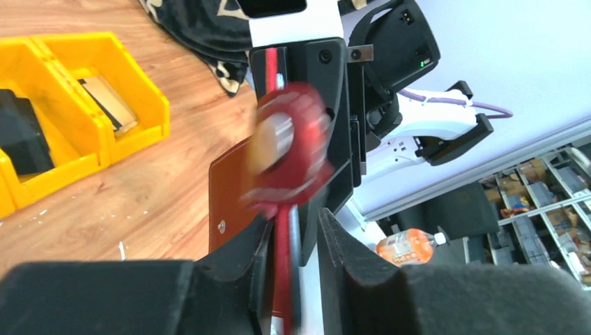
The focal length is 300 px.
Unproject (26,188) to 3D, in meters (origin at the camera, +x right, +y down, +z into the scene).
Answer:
(-0.308, 0.019, 0.333)

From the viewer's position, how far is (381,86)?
0.838 ft

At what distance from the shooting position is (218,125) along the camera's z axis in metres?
0.681

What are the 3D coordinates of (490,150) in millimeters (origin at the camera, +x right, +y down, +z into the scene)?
(494, -53, 778)

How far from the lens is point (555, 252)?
154.74 inches

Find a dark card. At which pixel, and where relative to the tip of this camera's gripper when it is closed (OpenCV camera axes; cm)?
[21,139], offset (-35.7, -5.9, 23.1)

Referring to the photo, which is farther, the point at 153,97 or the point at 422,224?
the point at 422,224

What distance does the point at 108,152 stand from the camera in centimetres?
42.0

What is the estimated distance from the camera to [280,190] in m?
0.128

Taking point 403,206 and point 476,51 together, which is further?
point 403,206

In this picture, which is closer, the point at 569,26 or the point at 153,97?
the point at 153,97

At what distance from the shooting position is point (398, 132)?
0.374 metres

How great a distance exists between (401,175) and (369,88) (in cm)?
68.0

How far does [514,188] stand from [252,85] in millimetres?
5851

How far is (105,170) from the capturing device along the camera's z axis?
17.79 inches

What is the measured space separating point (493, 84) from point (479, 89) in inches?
1.14

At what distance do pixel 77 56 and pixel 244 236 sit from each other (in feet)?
1.716

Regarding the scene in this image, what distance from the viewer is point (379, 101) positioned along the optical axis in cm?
27.6
